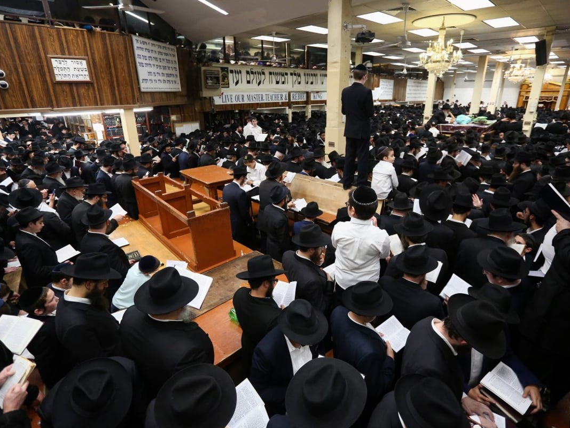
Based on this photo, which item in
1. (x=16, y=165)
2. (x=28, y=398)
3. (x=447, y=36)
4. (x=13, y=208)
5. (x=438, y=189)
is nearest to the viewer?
(x=28, y=398)

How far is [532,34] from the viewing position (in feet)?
39.6

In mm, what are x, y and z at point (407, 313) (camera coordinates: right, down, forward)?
(1099, 883, 2630)

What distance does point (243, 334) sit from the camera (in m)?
2.71

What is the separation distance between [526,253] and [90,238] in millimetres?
5168

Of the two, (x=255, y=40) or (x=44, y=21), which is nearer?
(x=44, y=21)

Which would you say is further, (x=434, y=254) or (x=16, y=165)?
(x=16, y=165)

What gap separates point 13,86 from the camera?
23.5 feet

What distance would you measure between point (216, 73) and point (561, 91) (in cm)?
2760

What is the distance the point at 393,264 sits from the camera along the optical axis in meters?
3.09

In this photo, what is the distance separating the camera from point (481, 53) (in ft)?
56.9

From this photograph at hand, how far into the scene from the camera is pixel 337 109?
807 centimetres

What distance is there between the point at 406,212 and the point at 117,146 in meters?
6.75

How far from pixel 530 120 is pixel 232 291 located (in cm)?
1532

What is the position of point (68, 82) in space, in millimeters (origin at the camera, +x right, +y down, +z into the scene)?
(-5437, -3309, 7861)

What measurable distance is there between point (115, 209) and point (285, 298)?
3.29 metres

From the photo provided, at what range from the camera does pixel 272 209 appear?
15.0 ft

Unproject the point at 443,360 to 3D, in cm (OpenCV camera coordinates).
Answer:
(105, 97, 195)

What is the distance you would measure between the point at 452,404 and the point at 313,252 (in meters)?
1.87

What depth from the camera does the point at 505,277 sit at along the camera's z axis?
2.56 meters

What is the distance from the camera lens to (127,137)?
31.5 feet

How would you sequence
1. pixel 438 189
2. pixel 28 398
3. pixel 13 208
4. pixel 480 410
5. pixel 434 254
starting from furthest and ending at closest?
pixel 13 208 > pixel 438 189 > pixel 434 254 > pixel 28 398 > pixel 480 410

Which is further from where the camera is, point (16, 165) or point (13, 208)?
point (16, 165)
